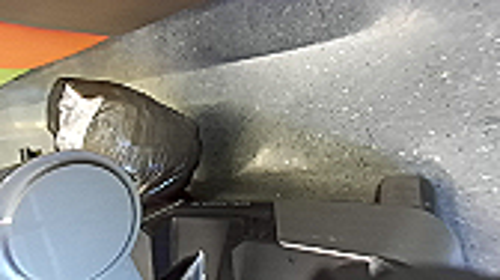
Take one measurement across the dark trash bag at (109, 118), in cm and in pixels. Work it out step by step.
Real size: about 31.5 cm
Endpoints: (57, 80), (189, 178)
Size in the image = sqrt((189 - 57)^2 + (178 - 80)^2) = 164 px
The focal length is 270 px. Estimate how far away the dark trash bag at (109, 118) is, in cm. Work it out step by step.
Depth = focal length * real size / size in the image = 270 * 31.5 / 164 = 51.9 cm
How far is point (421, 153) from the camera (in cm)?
44.9
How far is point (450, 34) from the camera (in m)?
0.409
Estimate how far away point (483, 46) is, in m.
0.389
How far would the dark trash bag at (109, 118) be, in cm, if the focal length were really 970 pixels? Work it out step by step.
Depth = focal length * real size / size in the image = 970 * 31.5 / 164 = 186.3 cm
